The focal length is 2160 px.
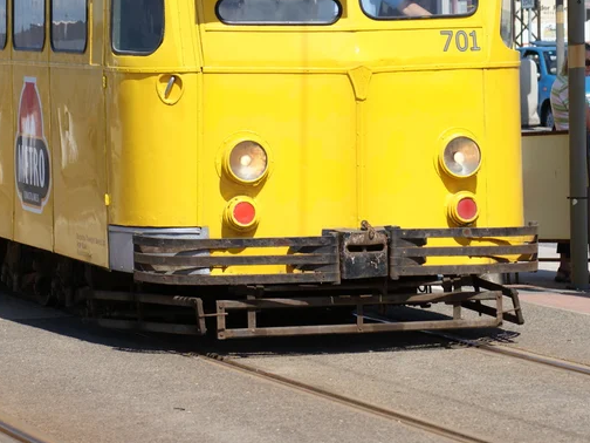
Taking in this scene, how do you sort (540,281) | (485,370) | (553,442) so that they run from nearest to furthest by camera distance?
1. (553,442)
2. (485,370)
3. (540,281)

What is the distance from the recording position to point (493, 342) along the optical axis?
12.9 meters

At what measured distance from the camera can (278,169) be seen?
1216 cm

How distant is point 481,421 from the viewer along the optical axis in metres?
9.93

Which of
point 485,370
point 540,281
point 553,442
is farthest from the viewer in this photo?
point 540,281

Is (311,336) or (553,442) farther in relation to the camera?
(311,336)

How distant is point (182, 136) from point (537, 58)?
85.2 feet

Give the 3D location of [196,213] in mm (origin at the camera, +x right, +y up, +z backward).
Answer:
(-550, 42, -11998)

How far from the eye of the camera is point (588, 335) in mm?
13214

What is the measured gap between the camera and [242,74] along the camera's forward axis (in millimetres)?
12036

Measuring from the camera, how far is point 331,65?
12.2m

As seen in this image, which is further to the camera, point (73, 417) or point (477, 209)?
point (477, 209)

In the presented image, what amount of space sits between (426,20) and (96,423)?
3.64 m

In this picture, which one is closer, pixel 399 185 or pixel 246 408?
pixel 246 408

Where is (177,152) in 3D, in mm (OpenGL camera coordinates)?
(-653, 380, -11977)

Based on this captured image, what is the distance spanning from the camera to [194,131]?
11966mm

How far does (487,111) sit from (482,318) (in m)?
1.90

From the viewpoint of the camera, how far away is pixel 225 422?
9968 millimetres

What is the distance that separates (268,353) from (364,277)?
3.03 ft

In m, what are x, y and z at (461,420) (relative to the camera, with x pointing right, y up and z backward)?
(0.77, -0.92, -9.97)

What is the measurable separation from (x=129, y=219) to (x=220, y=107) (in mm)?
825

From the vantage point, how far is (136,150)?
39.5ft

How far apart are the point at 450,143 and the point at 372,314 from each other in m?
2.27
